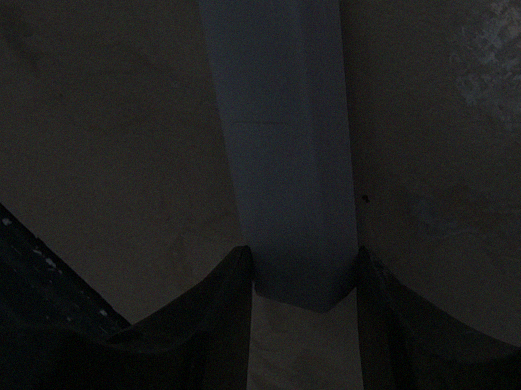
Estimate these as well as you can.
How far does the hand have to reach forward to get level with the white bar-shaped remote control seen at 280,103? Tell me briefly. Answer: Close to 12 mm.
